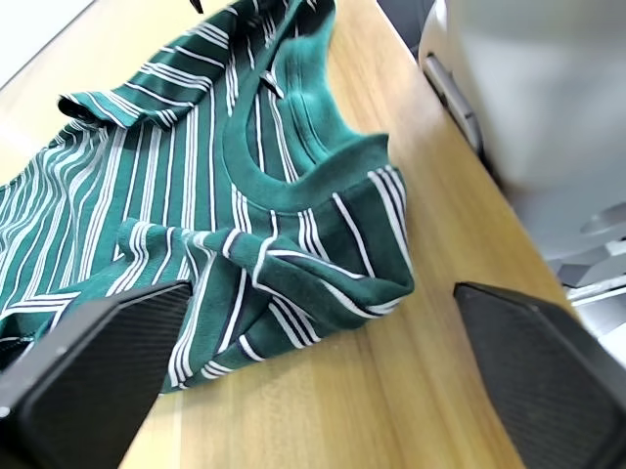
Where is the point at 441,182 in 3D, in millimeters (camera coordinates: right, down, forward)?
(51, -29, 121)

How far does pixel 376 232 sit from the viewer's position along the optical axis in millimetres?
113

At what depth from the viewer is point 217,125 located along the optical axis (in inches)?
8.01

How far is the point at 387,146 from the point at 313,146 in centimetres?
3.9

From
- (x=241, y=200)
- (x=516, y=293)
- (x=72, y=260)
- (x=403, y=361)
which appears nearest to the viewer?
(x=516, y=293)

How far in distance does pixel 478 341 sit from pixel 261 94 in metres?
0.183

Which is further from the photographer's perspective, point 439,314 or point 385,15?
point 385,15

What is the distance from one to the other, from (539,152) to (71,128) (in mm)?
386

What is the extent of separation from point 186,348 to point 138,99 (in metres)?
0.213

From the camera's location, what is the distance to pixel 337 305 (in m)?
0.106

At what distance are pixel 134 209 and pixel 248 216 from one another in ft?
0.346

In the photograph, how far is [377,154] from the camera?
0.126 m

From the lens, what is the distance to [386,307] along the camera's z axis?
0.106m

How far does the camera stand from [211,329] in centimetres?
12.9

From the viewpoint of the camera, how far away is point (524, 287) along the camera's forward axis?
96 millimetres

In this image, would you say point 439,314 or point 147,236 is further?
point 147,236

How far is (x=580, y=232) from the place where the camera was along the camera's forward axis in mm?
127

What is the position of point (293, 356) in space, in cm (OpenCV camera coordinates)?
(-1.0, 4.2, 12.2)

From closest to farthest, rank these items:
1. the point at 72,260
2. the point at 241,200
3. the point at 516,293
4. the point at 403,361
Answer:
the point at 516,293 < the point at 403,361 < the point at 241,200 < the point at 72,260

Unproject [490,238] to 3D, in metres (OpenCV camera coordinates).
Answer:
(0.062, -0.005, 0.106)

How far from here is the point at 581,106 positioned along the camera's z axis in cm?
8.3

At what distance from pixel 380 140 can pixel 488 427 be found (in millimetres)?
110

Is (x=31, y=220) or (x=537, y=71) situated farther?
(x=31, y=220)
